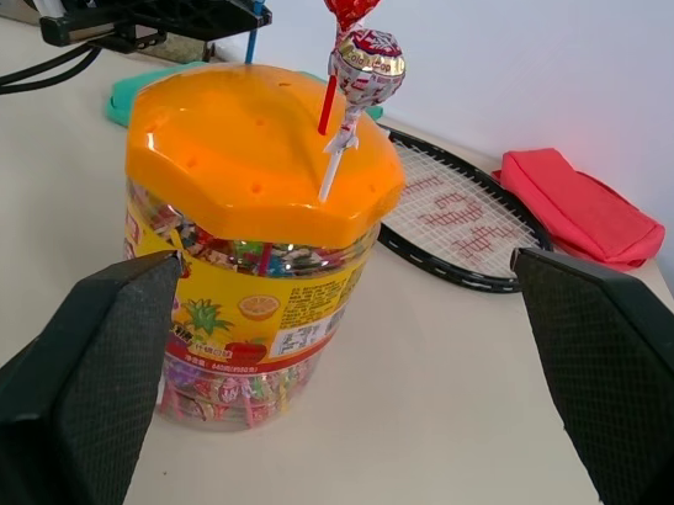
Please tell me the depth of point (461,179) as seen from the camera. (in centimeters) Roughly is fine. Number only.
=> 67
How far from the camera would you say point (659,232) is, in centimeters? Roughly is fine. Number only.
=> 66
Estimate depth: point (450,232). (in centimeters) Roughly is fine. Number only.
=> 56
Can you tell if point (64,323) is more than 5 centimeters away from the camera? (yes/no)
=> yes
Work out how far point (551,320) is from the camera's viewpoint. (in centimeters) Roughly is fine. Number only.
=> 9
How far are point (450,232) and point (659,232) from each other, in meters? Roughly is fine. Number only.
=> 0.33
